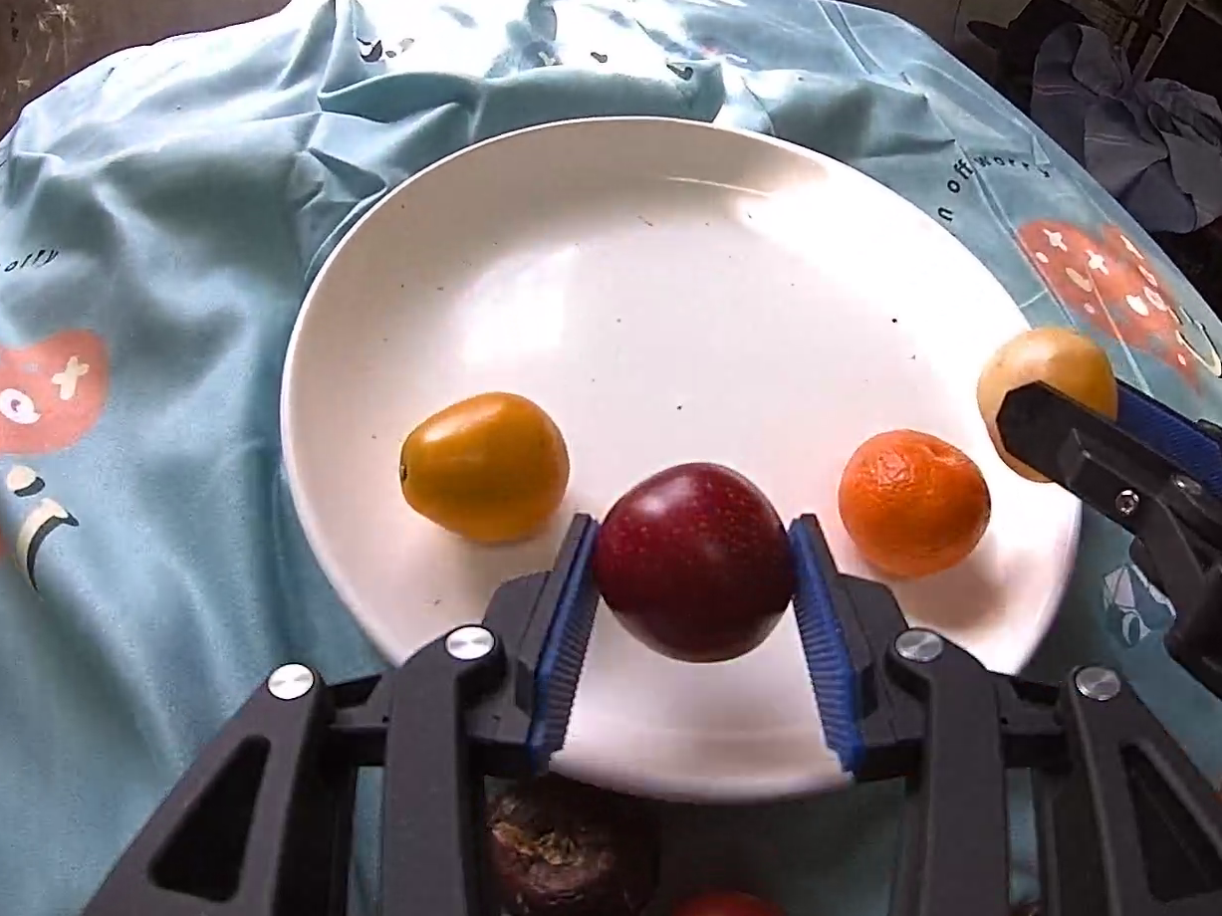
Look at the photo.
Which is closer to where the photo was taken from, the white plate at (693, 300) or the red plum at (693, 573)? the red plum
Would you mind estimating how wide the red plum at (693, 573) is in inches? about 1.4 inches
